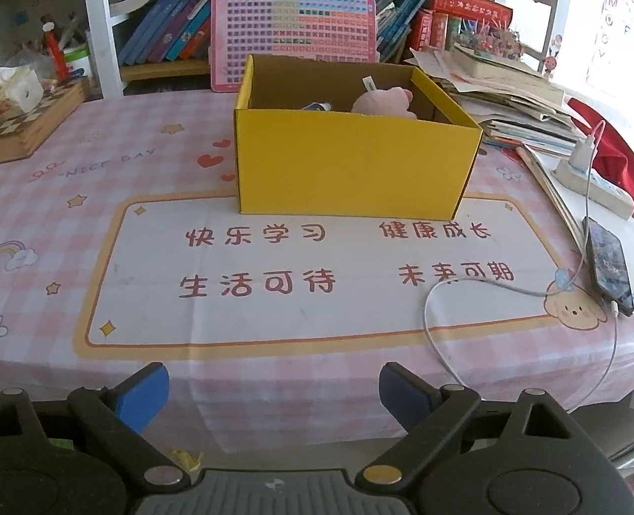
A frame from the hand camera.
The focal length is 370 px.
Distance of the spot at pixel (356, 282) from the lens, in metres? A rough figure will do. I'd estimate 0.33m.
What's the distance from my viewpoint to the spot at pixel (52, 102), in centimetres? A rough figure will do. Depth: 51cm.
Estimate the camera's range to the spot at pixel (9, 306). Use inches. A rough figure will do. The depth is 10in.
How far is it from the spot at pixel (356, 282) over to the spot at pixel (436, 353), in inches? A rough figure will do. 4in or so.
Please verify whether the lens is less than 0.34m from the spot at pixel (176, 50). No
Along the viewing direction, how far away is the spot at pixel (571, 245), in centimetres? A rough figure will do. I'd say 42cm.
